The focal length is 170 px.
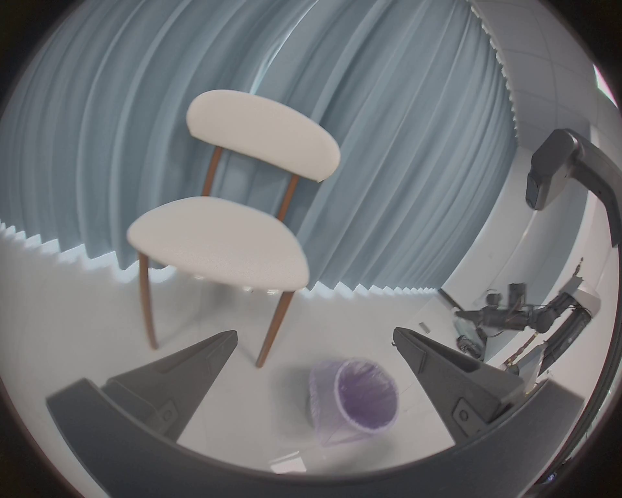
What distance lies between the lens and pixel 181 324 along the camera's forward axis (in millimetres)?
505

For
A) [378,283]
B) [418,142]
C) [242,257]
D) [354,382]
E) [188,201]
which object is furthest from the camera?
[378,283]

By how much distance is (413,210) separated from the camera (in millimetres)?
1032

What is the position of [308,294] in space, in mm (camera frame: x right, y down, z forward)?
(-13, 277, 1016)

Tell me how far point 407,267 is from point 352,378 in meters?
1.254

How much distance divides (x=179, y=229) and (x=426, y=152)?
120.6cm

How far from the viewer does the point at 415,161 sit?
2.698 ft

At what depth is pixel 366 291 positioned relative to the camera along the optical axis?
4.410ft

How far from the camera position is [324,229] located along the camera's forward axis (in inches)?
33.73

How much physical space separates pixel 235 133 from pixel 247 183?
23.1cm

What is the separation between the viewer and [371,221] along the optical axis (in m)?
0.880

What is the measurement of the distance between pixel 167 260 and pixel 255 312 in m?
0.564

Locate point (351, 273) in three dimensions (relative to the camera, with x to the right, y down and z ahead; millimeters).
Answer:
(290, 166, 1159)

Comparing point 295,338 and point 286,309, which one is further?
point 295,338

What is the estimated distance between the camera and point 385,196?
81.7cm

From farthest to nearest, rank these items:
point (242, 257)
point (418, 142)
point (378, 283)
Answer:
point (378, 283)
point (418, 142)
point (242, 257)

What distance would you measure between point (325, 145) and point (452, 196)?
1294 millimetres

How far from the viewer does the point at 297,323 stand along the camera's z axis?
0.784 metres

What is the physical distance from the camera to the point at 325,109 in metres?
0.518

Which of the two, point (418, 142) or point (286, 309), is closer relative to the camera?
point (286, 309)

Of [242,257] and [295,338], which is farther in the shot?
[295,338]

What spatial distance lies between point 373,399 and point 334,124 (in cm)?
98.4

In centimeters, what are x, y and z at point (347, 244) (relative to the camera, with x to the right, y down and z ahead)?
(21.2, -2.9, 96.8)
